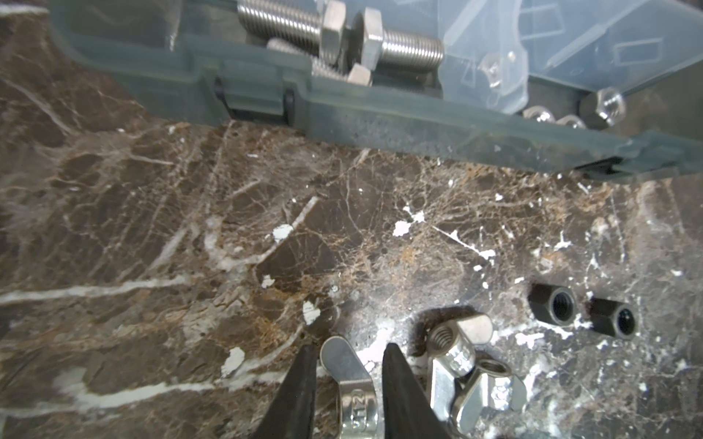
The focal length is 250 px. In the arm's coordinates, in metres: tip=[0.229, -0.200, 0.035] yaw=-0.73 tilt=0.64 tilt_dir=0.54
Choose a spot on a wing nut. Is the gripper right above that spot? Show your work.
Wing nut: at (344, 375)
Spot straight below the gripper: (334, 338)
Gap right in the picture ≈ 0.005 m
Gap up in the picture ≈ -0.014 m
Picture right, in the arm's axes = (cos(yaw), sin(yaw)) = (cos(-0.73), sin(-0.73)) = (0.745, -0.667)
Picture up, in the arm's axes = (-sin(yaw), cos(yaw)) = (0.667, 0.745)
Move = gap right × picture right + gap up × picture up = 0.005 × (0.745, -0.667) + (-0.014) × (0.667, 0.745) = (-0.006, -0.014) m
Goal = tip + move = (0.229, -0.200) + (-0.006, -0.014) = (0.223, -0.214) m
Distance to move = √((-0.006)² + (-0.014)²) = 0.015 m
Lined up (within 0.02 m)? 0.015 < 0.02, so yes
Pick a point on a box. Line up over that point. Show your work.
Box: at (380, 118)
Spot straight below the gripper: (334, 338)
Gap right in the picture ≈ 0.011 m
Gap up in the picture ≈ 0.087 m
Picture right, in the arm's axes = (cos(yaw), sin(yaw)) = (cos(-0.73), sin(-0.73)) = (0.745, -0.667)
Picture up, in the arm's axes = (-sin(yaw), cos(yaw)) = (0.667, 0.745)
Move = gap right × picture right + gap up × picture up = 0.011 × (0.745, -0.667) + 0.087 × (0.667, 0.745) = (0.066, 0.057) m
Goal = tip + move = (0.229, -0.200) + (0.066, 0.057) = (0.295, -0.143) m
Distance to move = √(0.066² + 0.057²) = 0.087 m
Already lined up (within 0.02 m)? 0.087 ≥ 0.02, so no
